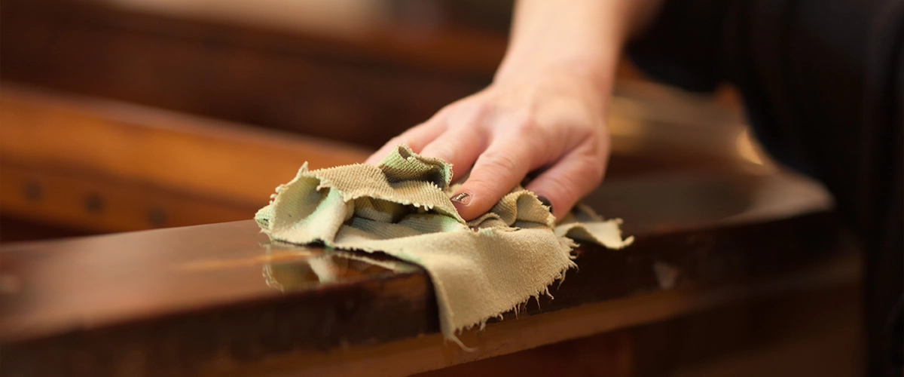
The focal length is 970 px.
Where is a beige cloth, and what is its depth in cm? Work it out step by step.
Location: (434, 233)
Opposite edges: (274, 195), (627, 244)
Apparent size = sqrt((627 - 274)**2 + (244 - 195)**2) = 356 px
Real size ~ 22.0 cm
Depth = focal length * real size / apparent size = 970 * 22.0 / 356 = 59.9 cm
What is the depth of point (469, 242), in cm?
57.9
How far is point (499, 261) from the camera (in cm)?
59.6
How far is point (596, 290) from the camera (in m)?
0.698
